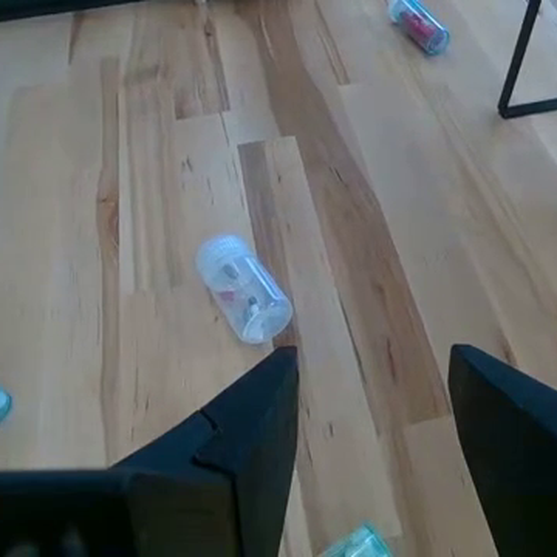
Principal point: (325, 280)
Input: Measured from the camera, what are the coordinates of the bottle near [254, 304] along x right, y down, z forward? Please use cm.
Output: (-4.5, 1.4, 28.2)
